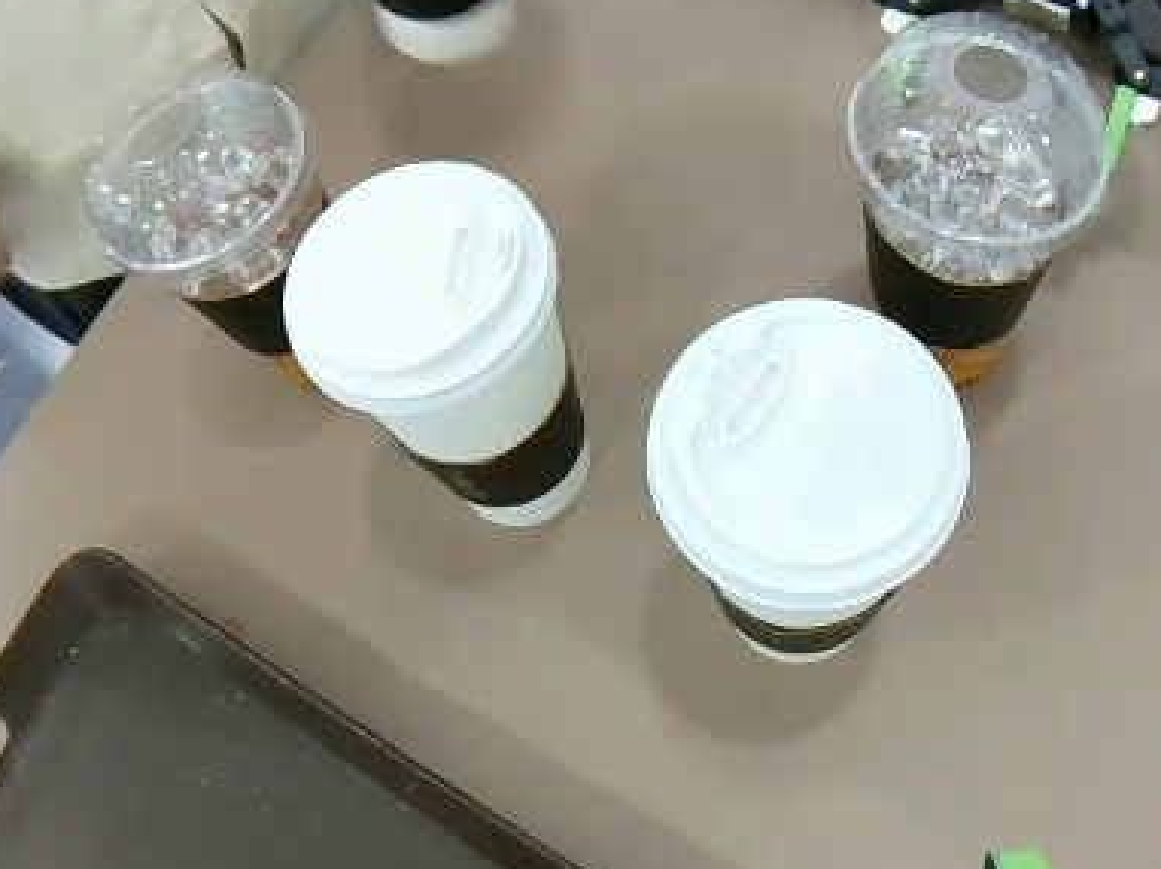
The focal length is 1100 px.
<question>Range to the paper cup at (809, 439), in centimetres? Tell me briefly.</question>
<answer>In camera coordinates, the paper cup at (809, 439) has a depth of 29.0 centimetres.</answer>
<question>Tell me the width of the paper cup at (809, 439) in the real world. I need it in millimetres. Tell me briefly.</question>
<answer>To fit around the paper cup at (809, 439), the fingers should spread 89 millimetres.</answer>
